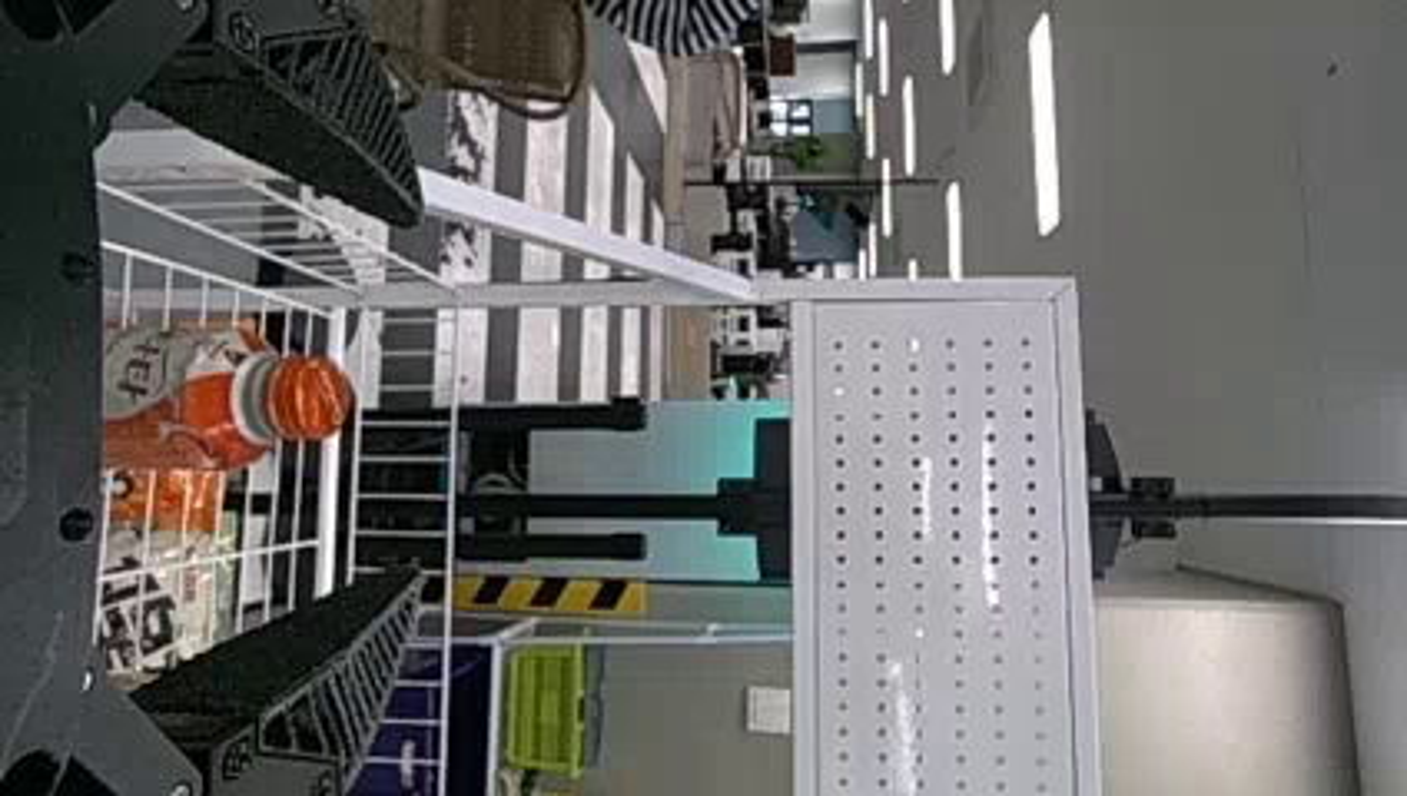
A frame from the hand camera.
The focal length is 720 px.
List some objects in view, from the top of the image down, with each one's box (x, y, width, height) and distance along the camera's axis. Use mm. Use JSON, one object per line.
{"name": "white perforated metal panel", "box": [796, 302, 302, 494], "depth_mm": 471}
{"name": "orange bottle", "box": [103, 328, 249, 143], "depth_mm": 298}
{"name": "black metal pole", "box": [365, 398, 282, 36], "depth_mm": 1694}
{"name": "orange snack package", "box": [110, 471, 112, 63], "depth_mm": 512}
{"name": "black metal pole", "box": [365, 491, 425, 33], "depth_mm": 1384}
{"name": "black metal pole", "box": [1088, 494, 319, 30], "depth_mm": 1244}
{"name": "black metal pole", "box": [455, 534, 192, 30], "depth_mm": 1722}
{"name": "green plastic crate", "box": [508, 647, 79, 132], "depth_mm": 1801}

